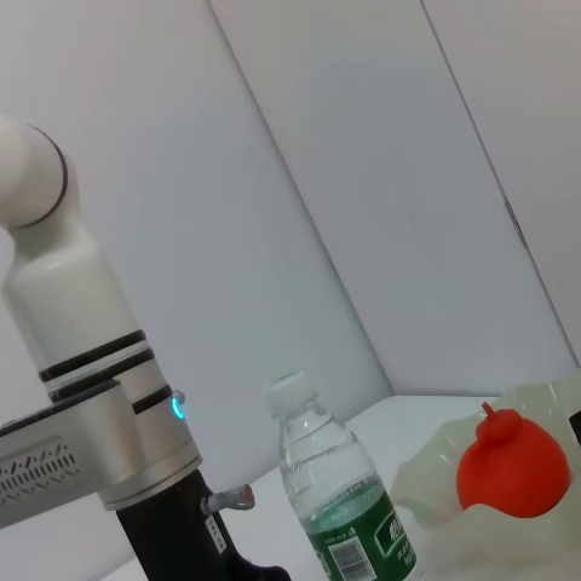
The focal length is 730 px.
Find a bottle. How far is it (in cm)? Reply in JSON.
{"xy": [340, 496], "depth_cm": 47.0}
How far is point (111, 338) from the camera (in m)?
0.416
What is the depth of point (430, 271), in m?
0.835
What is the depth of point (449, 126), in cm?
69.8
